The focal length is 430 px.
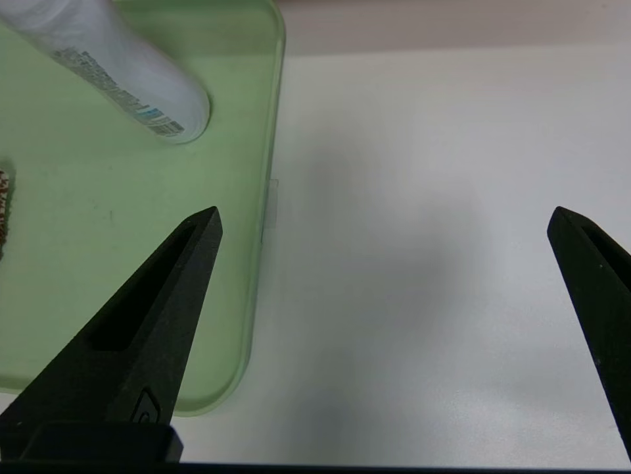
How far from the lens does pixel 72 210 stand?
0.972ft

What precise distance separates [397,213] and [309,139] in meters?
0.073

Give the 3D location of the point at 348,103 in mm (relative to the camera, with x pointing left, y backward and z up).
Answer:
(-21, -266, 83)

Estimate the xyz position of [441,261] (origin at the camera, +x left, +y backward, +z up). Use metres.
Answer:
(-0.070, -0.232, -0.013)

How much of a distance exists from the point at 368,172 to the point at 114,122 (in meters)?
0.182

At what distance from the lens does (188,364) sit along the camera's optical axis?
0.255m

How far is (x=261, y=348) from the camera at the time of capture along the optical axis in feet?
0.808

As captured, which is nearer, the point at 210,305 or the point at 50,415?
the point at 50,415

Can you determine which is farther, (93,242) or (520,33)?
(93,242)

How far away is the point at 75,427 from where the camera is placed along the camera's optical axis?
2.33 inches

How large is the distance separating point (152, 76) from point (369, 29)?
0.137m

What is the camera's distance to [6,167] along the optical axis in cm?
31.7

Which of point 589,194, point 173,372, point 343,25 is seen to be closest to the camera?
point 173,372

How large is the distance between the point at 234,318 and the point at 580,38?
0.262 meters

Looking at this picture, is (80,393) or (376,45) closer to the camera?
(80,393)

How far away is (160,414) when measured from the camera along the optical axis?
0.083m

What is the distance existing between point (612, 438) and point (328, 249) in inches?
6.77

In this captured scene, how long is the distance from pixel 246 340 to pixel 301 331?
0.032m

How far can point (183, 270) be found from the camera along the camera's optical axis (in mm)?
93

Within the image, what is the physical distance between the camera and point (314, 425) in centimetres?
23.0

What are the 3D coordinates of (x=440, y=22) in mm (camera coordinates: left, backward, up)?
(-78, -263, 135)

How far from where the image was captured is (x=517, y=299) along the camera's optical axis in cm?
21.8

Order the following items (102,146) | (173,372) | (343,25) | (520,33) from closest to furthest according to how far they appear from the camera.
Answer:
1. (173,372)
2. (520,33)
3. (343,25)
4. (102,146)
